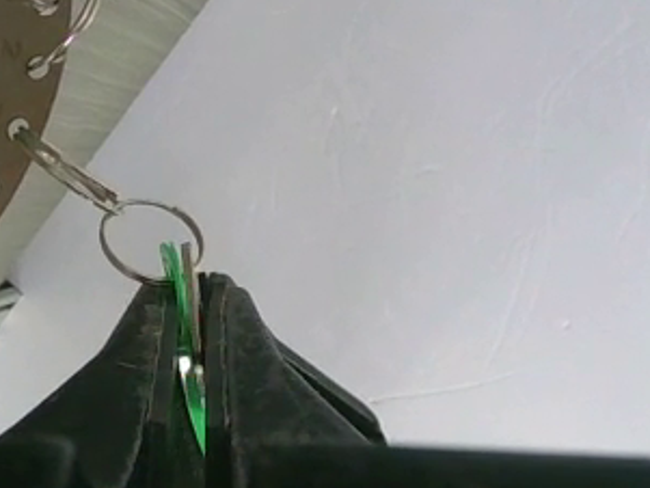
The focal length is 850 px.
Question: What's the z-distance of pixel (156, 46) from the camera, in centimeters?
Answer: Its depth is about 62.1 centimeters.

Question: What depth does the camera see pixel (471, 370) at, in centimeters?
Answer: Looks like 71.7 centimeters.

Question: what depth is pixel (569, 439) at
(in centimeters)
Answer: About 71.7 centimeters from the camera.

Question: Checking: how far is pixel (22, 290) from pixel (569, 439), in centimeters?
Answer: I'd say 48.6 centimeters.

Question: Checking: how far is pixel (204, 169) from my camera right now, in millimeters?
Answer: 716 millimeters from the camera.

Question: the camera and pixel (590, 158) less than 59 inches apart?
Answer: yes

